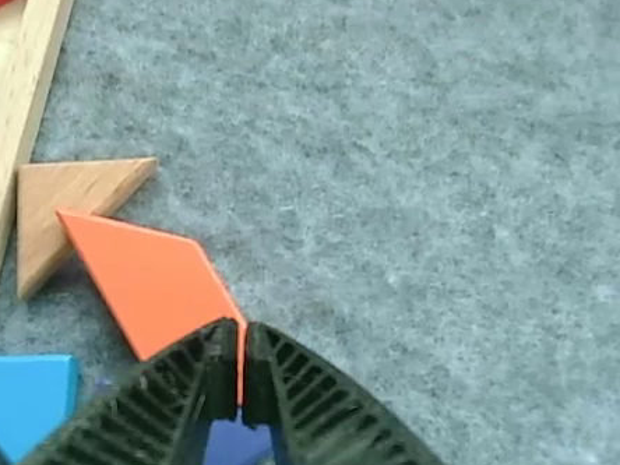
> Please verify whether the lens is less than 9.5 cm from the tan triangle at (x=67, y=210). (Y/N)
N.
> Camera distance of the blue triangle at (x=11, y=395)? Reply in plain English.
About 14.0 cm.
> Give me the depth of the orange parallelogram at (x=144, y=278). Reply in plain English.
14.6 cm.
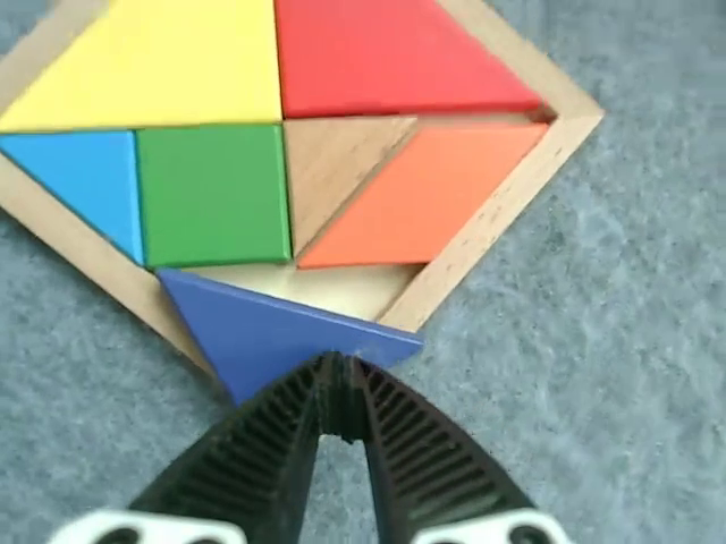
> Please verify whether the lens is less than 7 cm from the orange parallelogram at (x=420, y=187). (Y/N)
N.
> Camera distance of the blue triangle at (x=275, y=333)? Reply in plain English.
About 12.4 cm.
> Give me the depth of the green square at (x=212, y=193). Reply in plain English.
12.8 cm.
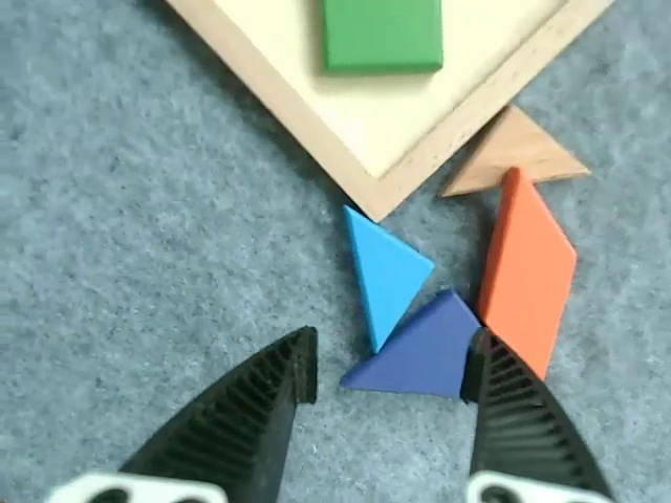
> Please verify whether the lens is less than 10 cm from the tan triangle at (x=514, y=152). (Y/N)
N.
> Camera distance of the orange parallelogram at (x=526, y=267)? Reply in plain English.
About 14.5 cm.
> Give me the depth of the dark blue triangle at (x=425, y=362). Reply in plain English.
15.2 cm.
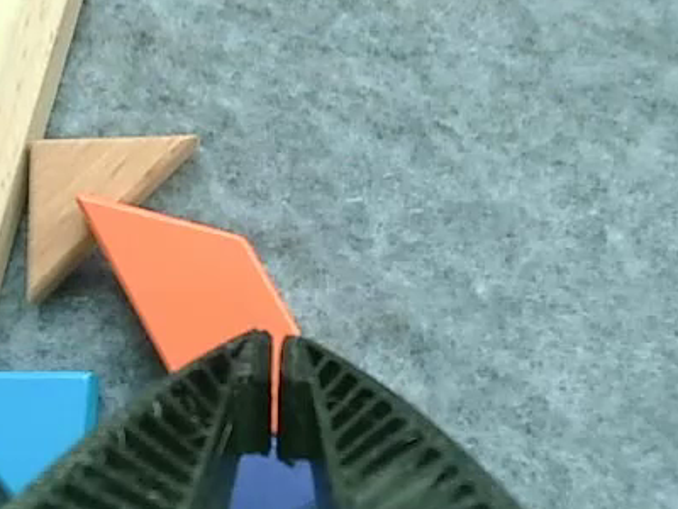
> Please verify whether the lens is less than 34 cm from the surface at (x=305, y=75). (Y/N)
Y.
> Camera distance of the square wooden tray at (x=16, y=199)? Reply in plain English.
About 15.9 cm.
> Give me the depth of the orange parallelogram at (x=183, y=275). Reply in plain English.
14.8 cm.
